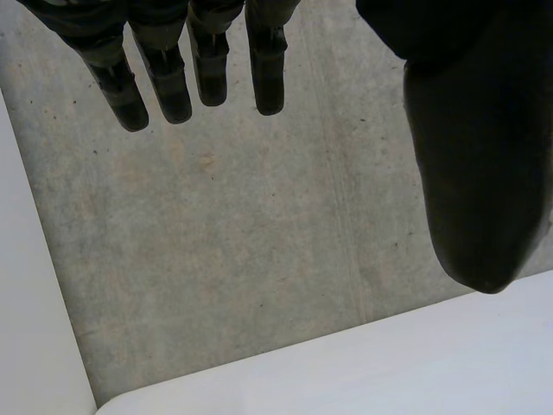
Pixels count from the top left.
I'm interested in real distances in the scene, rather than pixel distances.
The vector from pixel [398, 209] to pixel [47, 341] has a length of 70.1 centimetres.
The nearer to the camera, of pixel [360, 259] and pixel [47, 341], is pixel [47, 341].
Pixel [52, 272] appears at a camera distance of 62.5 centimetres.
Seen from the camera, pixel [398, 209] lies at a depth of 72.2 centimetres.
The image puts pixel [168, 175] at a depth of 64.8 centimetres.
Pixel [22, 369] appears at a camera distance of 49.5 centimetres.
